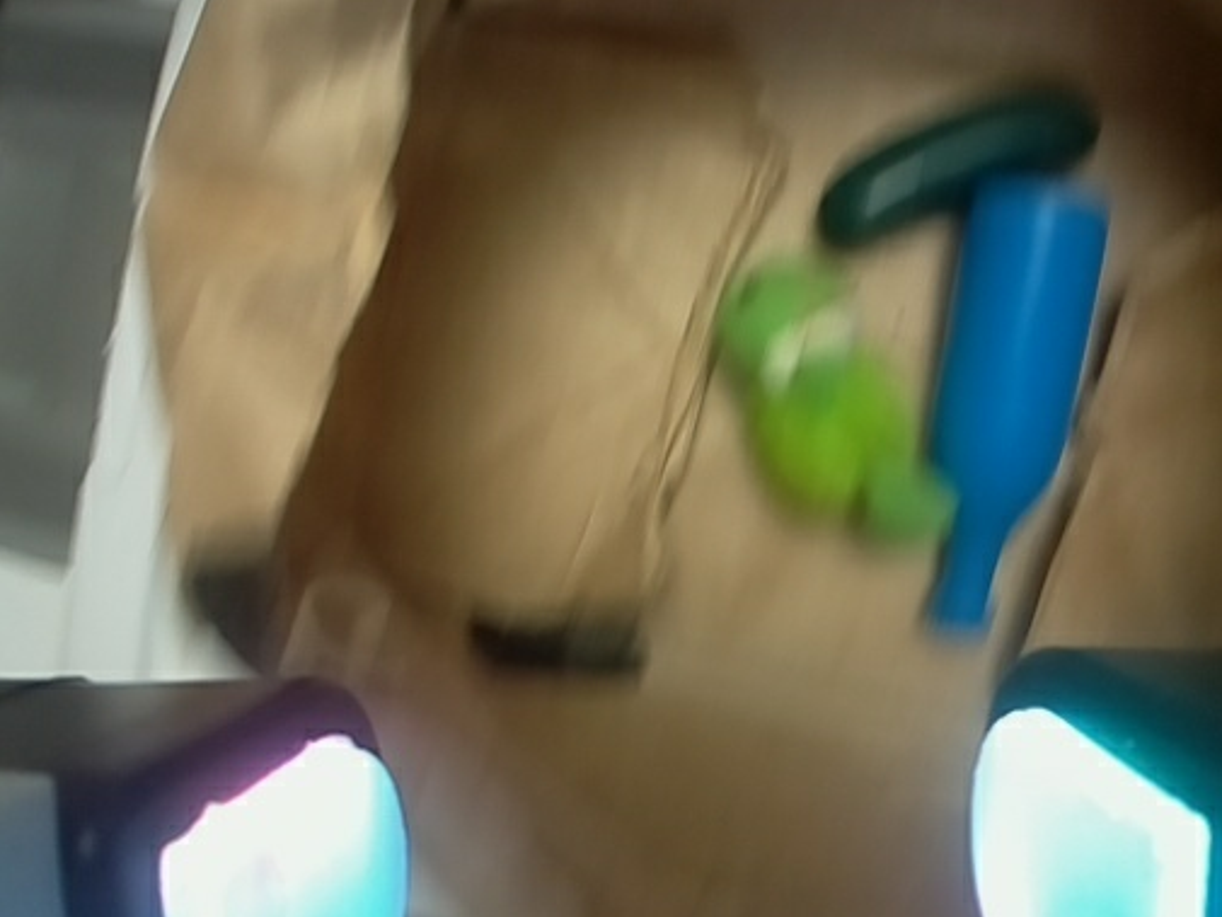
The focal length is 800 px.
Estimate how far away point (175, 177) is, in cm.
12.3
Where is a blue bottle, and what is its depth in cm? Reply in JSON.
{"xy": [1010, 378], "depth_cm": 18.4}
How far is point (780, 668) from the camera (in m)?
0.216
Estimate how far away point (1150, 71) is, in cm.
19.4
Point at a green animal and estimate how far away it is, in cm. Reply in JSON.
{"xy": [828, 405], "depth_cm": 18.1}
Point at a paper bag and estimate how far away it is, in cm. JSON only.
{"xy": [526, 344], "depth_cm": 21.5}
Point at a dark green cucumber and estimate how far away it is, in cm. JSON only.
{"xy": [949, 163], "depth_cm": 19.1}
